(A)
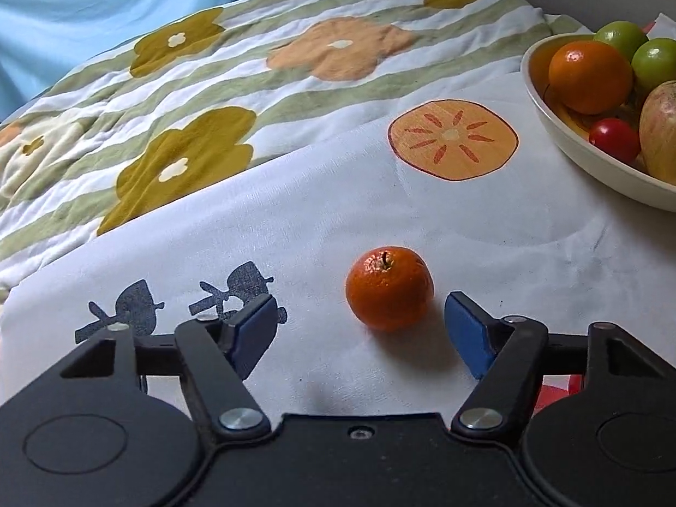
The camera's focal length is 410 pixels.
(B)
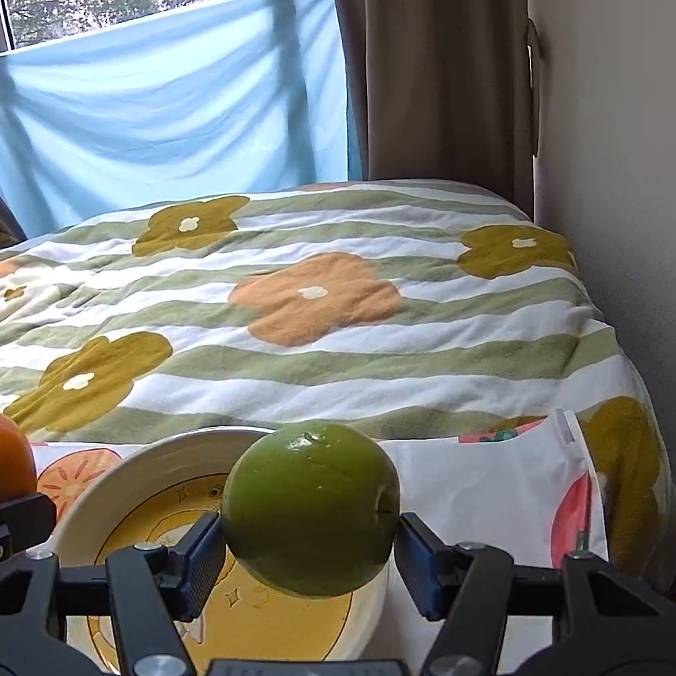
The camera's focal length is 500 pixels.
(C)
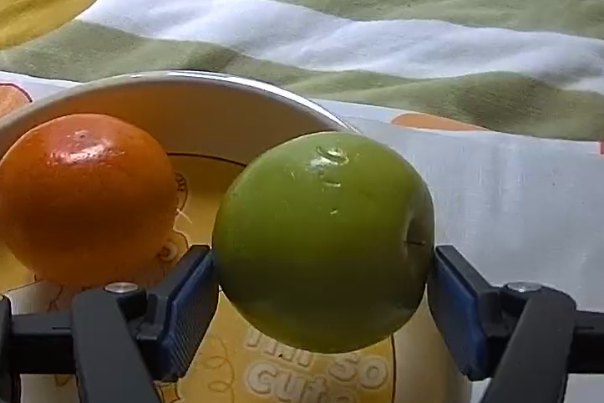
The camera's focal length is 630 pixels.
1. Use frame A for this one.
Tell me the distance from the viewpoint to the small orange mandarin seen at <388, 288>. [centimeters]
16.0 centimeters
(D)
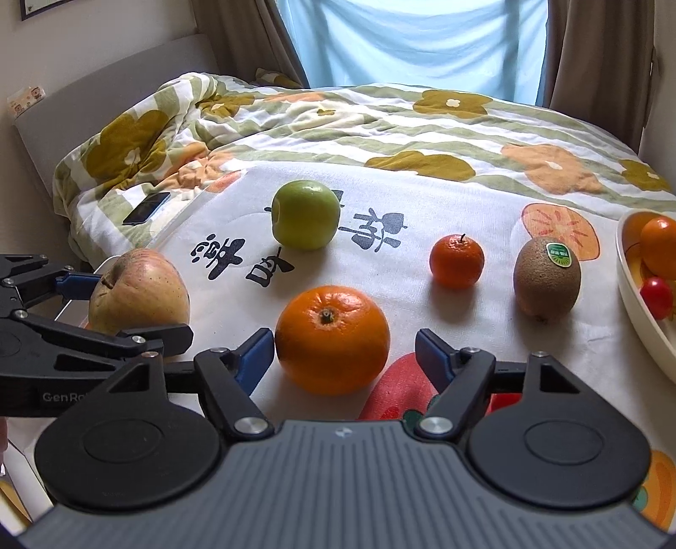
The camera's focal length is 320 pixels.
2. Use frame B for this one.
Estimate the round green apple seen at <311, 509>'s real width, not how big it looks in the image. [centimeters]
4.6 centimeters
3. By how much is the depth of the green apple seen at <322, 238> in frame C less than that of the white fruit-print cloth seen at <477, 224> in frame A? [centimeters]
9.0 centimeters
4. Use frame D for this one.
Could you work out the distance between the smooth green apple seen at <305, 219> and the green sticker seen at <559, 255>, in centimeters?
17.3 centimeters
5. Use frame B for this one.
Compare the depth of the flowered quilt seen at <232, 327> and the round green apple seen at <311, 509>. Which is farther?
the flowered quilt
